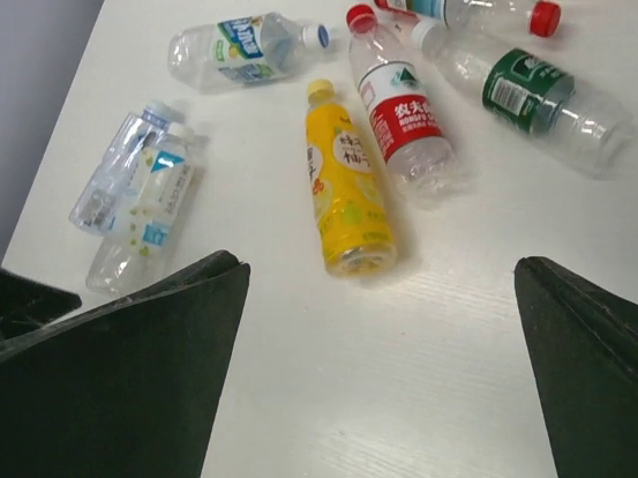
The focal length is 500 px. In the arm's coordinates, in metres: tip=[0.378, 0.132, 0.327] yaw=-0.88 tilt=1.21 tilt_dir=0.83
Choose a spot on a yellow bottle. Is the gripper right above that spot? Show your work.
Yellow bottle: at (348, 203)
Going straight down, the gripper lands at: (516, 324)
Error right in the picture ≈ -0.131 m
Error up in the picture ≈ 0.105 m
Picture right, in the arm's axes = (cos(yaw), sin(yaw)) = (cos(-0.88), sin(-0.88)) = (0.637, -0.771)
Picture up, in the arm's axes = (-sin(yaw), cos(yaw)) = (0.771, 0.637)
Move = error right × picture right + error up × picture up = -0.131 × (0.637, -0.771) + 0.105 × (0.771, 0.637) = (-0.002, 0.168) m
Goal = tip + move = (0.378, 0.132) + (-0.002, 0.168) = (0.376, 0.300) m
Distance to move = √((-0.002)² + 0.168²) = 0.168 m
Lined up (within 0.02 m)? 0.168 ≥ 0.02, so no
